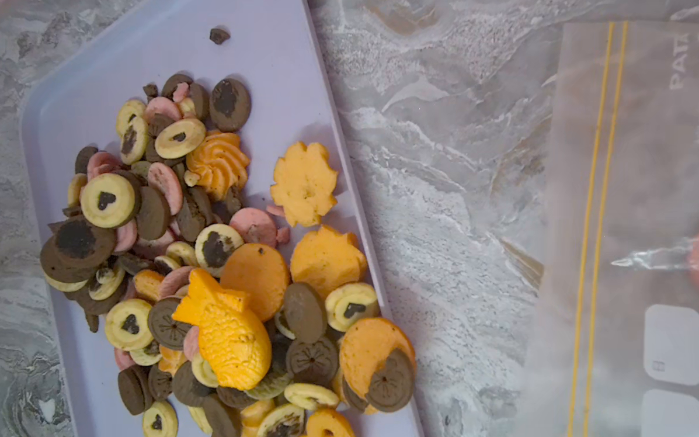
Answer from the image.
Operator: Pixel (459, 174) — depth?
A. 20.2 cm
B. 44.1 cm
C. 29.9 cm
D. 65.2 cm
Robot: A
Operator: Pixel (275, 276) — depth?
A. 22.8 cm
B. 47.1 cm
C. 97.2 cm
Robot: A
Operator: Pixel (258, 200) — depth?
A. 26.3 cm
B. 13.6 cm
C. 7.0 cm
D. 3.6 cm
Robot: A
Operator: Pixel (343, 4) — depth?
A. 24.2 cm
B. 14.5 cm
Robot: A
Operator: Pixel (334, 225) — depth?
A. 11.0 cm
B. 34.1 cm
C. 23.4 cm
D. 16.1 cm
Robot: C
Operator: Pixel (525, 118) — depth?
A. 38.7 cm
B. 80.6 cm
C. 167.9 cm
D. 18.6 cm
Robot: D
